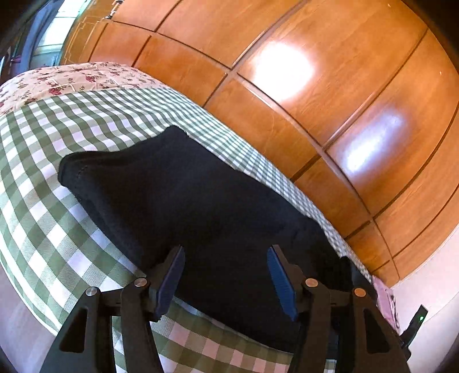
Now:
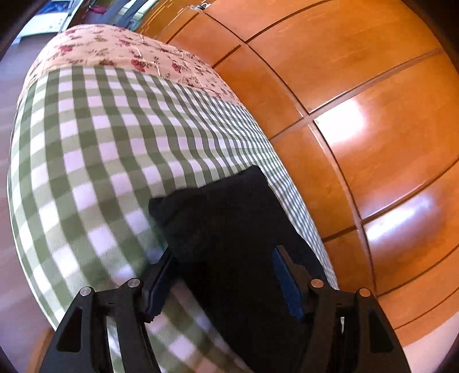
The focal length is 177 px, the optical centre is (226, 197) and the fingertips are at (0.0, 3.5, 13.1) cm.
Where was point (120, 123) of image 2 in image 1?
[44, 135]
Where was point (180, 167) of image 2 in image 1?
[94, 147]
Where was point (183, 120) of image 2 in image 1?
[95, 114]
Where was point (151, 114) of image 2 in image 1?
[67, 120]
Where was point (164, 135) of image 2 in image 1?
[78, 130]
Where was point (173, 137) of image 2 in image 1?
[87, 128]
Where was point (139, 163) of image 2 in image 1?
[61, 155]
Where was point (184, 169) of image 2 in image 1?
[98, 147]
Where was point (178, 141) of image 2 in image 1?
[91, 130]
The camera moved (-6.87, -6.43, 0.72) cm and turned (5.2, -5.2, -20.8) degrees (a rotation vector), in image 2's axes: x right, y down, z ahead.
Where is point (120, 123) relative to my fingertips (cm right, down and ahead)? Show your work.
In image 1: (44, 135)
Lens distortion: too large to triangulate
Depth ≈ 13.7 cm
Right of the camera ≈ -10.1 cm
Down from the camera ≈ -7.0 cm
Offset = (right, down, depth) - fingertips = (-10.1, -7.0, 13.7) - (0.0, 3.5, 13.1) = (-10.1, -10.5, 0.6) cm
Between the fingers? no
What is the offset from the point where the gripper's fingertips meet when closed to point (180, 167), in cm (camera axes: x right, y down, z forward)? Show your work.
In image 1: (94, 147)
Lens distortion: too large to triangulate
Depth ≈ 18.0 cm
Right of the camera ≈ -4.8 cm
Down from the camera ≈ -3.2 cm
Offset = (right, down, depth) - fingertips = (-4.8, -3.2, 18.0) - (0.0, 3.5, 13.1) = (-4.8, -6.7, 4.9) cm
Between the fingers? no
